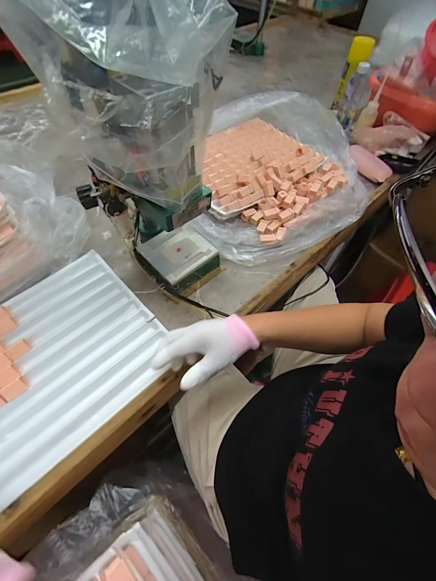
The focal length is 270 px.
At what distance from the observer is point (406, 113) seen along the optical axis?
75.4cm

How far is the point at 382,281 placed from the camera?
988 mm

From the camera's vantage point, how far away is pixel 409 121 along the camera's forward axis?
2.521ft

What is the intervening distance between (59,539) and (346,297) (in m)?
1.01

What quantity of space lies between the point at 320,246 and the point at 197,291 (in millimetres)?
286

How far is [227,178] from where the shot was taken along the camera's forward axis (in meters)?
0.69

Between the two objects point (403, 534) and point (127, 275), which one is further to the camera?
point (127, 275)

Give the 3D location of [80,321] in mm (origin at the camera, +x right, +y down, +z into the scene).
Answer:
(-260, 59, 509)

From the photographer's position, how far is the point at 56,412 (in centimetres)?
41.9

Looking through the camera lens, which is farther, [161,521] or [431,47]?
[431,47]

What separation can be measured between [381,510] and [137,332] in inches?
17.43

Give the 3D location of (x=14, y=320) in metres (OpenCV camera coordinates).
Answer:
(-0.374, 0.056, 0.492)

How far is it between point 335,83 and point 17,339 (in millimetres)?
1322

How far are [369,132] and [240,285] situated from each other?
63.6 centimetres

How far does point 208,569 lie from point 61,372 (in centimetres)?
43.2

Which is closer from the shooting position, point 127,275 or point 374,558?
point 374,558

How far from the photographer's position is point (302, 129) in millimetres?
750

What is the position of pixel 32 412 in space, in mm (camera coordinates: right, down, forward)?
(-286, 188, 415)

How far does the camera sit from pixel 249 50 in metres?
1.22

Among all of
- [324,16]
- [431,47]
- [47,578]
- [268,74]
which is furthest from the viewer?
[324,16]

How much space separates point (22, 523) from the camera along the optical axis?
344mm

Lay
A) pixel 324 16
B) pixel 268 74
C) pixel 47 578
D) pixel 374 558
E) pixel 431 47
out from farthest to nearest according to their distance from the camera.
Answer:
pixel 324 16
pixel 268 74
pixel 431 47
pixel 47 578
pixel 374 558

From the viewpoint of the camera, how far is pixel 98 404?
427 millimetres
